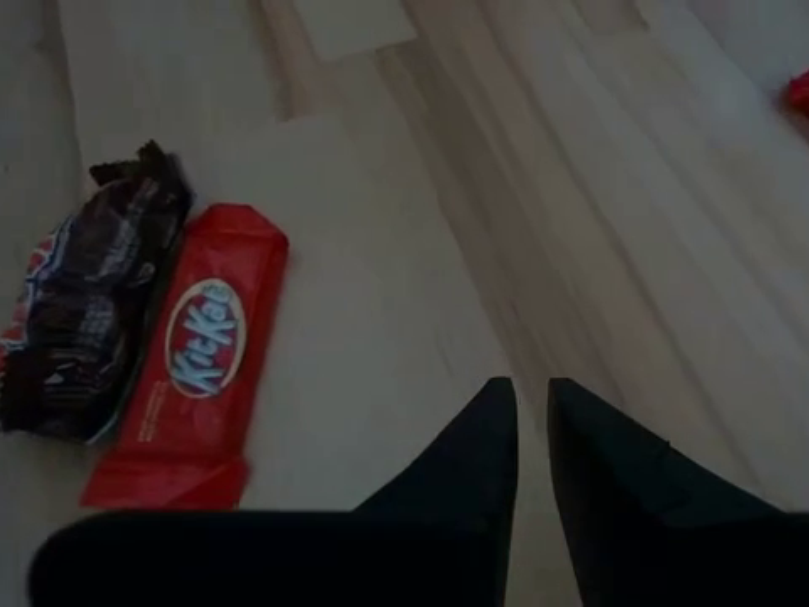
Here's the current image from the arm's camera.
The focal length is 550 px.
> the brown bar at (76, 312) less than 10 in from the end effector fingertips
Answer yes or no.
yes
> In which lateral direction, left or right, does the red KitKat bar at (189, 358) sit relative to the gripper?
I'm going with left.
